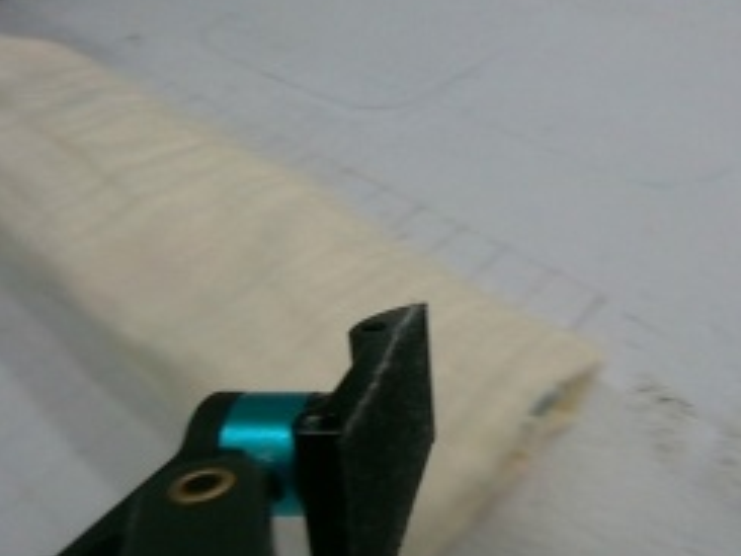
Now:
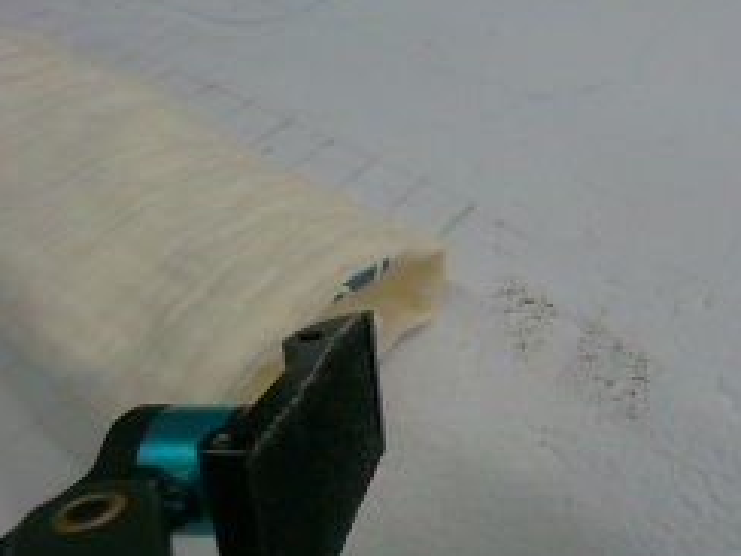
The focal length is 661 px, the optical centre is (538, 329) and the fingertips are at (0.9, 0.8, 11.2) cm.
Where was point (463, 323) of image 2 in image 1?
[603, 421]
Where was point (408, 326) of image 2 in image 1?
[555, 425]
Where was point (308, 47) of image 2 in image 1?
[434, 131]
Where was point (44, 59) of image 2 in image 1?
[220, 152]
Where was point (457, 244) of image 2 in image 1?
[591, 338]
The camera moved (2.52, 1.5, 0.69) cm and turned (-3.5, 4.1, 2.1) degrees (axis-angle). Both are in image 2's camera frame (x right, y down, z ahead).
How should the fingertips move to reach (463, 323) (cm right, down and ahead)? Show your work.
Match in image 1: (603, 421)
Lens distortion: small
Corrected for the turn = (603, 421) rotated by (3.5, -4.1, -2.1) degrees = (558, 378)
Shift in x = 558 - 463 = 95 px
Pixels from centre = 558 - 538 = 20 px
Depth = (focal length × move right - pixels from centre × move ahead) / shift = (661 × 2.52 - 20 × 0.69) / 95 = (1665.72 - 13.8) / 95 = 1651.92 / 95 = 17.4 cm
Right of the camera = (x - centre x) × depth / focal length = (463 - 538) × 17.4 / 661 = -2.0 cm
Down from the camera = (y - centre y) × depth / focal length = (323 - 329) × 17.4 / 661 = -0.2 cm
From the fingertips = (right, down, depth) - fingertips = (-2.0, -0.2, 17.4) - (0.9, 0.8, 11.2) = (-2.9, -1.0, 6.2) cm
If I closed now, would that point be between the fingertips? no
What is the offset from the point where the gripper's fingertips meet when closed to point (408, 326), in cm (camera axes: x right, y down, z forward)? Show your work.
Match in image 1: (555, 425)
Lens distortion: small
Corrected for the turn = (555, 425) rotated by (3.5, -4.1, -2.1) degrees = (510, 384)
Shift in x = 510 - 408 = 102 px
Pixels from centre = 510 - 538 = -28 px
Depth = (focal length × move right - pixels from centre × move ahead) / shift = (661 × 2.52 - (-28) × 0.69) / 102 = (1665.72 - (-19.32)) / 102 = 1685.04 / 102 = 16.5 cm
Right of the camera = (x - centre x) × depth / focal length = (408 - 538) × 16.5 / 661 = -3.2 cm
Down from the camera = (y - centre y) × depth / focal length = (326 - 329) × 16.5 / 661 = -0.1 cm
From the fingertips = (right, down, depth) - fingertips = (-3.2, -0.1, 16.5) - (0.9, 0.8, 11.2) = (-4.1, -0.9, 5.3) cm
If I closed now, would that point be between the fingertips? no
